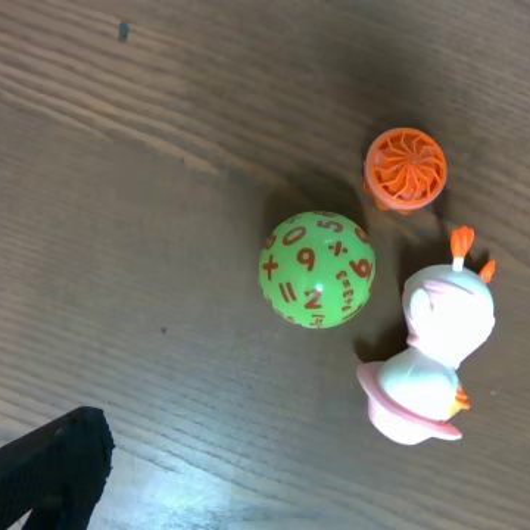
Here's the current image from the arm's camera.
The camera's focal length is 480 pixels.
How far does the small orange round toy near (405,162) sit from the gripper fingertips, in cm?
I estimate 22.9 centimeters.

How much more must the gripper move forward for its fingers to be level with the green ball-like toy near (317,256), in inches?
That'd be 5.8 inches.

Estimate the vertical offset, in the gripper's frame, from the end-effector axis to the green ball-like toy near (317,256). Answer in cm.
Go 3.0 centimeters down.

